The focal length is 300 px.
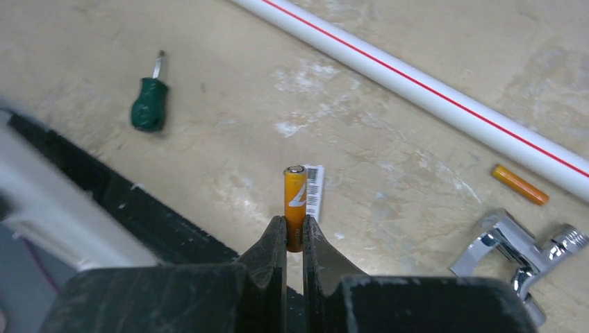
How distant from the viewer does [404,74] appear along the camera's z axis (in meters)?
0.25

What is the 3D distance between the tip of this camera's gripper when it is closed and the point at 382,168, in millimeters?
152

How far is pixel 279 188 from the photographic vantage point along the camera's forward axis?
1.006 ft

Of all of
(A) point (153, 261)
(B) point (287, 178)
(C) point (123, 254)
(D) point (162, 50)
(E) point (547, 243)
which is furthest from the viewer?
(D) point (162, 50)

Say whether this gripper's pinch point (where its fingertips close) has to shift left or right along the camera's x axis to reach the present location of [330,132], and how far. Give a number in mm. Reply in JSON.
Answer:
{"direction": "right", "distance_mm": 32}

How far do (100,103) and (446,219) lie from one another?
42.1 centimetres

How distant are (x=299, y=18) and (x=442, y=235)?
23.3cm

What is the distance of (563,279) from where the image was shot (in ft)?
0.77

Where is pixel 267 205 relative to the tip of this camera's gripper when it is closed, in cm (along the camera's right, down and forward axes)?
(-3.2, 0.9, 16.2)

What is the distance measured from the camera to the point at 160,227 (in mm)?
352

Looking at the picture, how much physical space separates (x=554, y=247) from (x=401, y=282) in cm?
26.3

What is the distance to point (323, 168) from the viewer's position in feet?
0.96

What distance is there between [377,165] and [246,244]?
157 mm

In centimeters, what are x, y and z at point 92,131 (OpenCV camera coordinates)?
(-26.9, -5.1, 38.6)

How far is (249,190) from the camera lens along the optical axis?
317 millimetres

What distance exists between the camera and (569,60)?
0.23m

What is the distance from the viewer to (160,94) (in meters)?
0.34

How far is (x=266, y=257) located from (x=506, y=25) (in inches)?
11.13

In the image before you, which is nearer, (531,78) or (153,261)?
(153,261)

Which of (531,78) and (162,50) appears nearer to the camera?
(531,78)

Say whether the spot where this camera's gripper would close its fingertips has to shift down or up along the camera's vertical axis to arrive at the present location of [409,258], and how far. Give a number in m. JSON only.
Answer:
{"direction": "down", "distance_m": 0.052}

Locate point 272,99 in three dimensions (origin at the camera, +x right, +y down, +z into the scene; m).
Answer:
(-0.028, -0.073, 0.310)

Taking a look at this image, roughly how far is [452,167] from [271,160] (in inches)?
6.65

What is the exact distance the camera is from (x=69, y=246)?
0.488 ft

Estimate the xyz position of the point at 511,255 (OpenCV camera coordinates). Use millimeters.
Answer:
(160, 65, 226)

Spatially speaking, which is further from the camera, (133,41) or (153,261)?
(133,41)

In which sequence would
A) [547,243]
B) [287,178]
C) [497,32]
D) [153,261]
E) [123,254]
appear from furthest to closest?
[497,32] → [547,243] → [153,261] → [123,254] → [287,178]
